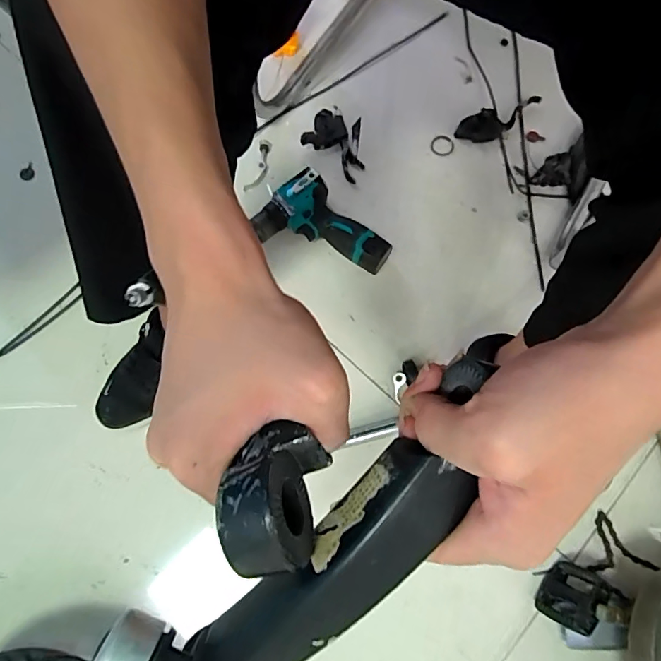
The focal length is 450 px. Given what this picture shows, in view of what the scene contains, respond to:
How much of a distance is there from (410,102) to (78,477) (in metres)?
0.825

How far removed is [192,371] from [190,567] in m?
0.551

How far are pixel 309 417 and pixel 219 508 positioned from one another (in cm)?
4.5

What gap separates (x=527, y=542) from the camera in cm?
14.9

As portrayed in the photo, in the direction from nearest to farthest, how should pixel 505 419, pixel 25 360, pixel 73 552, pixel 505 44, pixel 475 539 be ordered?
1. pixel 505 419
2. pixel 475 539
3. pixel 73 552
4. pixel 25 360
5. pixel 505 44

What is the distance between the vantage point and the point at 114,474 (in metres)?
0.626

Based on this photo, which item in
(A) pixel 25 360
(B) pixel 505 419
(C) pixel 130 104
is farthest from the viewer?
(A) pixel 25 360

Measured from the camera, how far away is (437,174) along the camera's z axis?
78.4cm

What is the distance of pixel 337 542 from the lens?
0.168 metres

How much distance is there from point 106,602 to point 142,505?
12.1cm

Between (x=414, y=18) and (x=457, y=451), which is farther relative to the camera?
(x=414, y=18)

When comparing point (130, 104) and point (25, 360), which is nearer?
point (130, 104)

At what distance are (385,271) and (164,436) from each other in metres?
0.577

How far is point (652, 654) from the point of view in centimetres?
45.3

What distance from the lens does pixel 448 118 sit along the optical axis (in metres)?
0.811

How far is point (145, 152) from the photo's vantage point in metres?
0.179

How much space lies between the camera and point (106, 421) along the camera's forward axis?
1.973 ft

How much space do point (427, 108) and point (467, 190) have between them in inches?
7.17

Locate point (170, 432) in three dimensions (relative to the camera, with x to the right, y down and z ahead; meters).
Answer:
(-0.063, 0.040, 0.176)

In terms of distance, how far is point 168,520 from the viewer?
0.624 metres

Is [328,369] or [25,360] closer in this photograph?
[328,369]

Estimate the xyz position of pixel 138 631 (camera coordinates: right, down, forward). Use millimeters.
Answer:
(-80, 125, 186)

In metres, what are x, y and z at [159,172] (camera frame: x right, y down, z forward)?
(-0.069, -0.063, 0.179)
